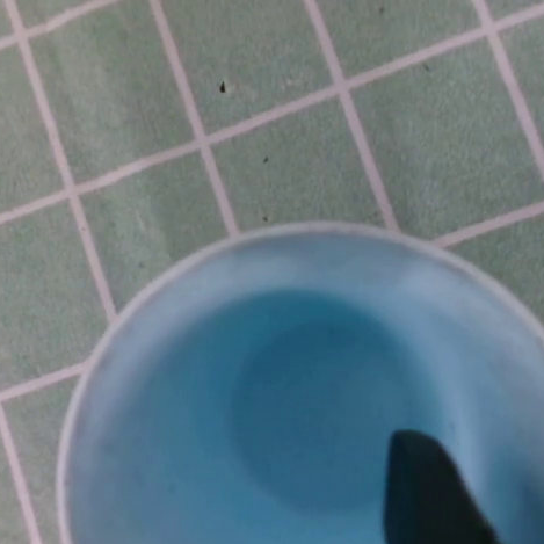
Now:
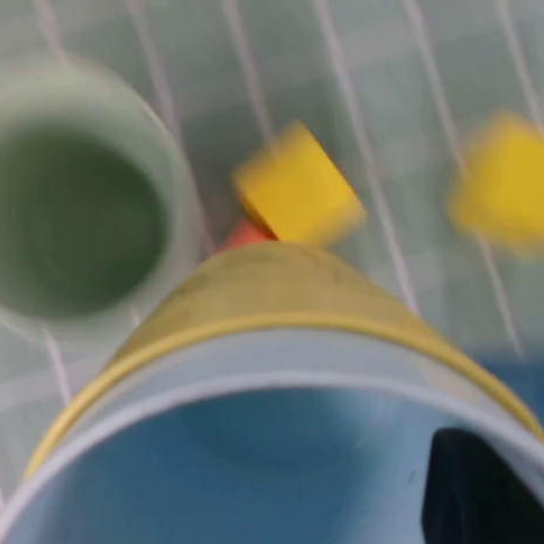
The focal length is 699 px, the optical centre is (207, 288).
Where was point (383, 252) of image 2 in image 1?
out of view
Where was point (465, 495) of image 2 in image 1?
on the gripper
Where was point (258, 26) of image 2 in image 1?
out of view
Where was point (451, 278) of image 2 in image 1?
out of view
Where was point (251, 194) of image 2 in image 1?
out of view
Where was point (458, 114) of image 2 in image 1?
out of view
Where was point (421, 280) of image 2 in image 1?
out of view
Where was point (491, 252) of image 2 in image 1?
out of view
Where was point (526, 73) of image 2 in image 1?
out of view
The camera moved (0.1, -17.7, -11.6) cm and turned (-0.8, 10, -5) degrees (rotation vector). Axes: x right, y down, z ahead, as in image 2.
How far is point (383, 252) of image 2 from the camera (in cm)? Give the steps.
In image 1: out of view, so can't triangulate
Depth ≈ 32.7 cm
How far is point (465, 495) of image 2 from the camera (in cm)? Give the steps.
In image 1: it moves with the camera, so can't triangulate
Depth ≈ 9.1 cm
